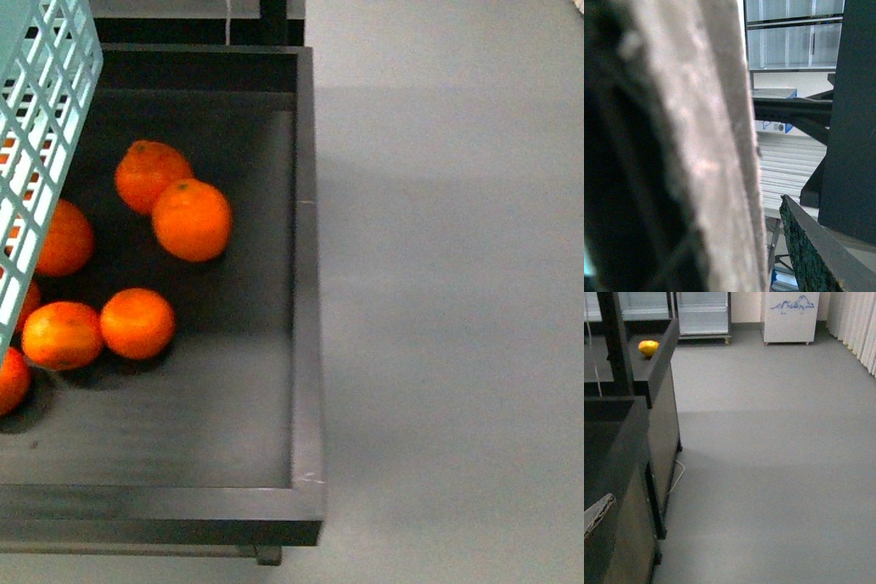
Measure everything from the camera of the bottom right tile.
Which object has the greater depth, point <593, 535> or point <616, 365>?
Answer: Point <616, 365>.
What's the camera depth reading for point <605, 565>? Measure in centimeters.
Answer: ~9.1cm.
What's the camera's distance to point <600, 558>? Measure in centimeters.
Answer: ~8.6cm.
